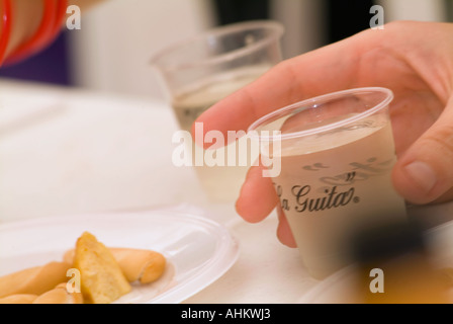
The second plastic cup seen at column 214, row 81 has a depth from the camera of 20.1 in.
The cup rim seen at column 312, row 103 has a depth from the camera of 15.8 in.
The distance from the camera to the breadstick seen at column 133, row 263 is 16.7 in.
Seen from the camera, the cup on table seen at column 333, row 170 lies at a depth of 14.8 in.
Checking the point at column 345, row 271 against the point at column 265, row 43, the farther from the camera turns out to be the point at column 265, row 43.
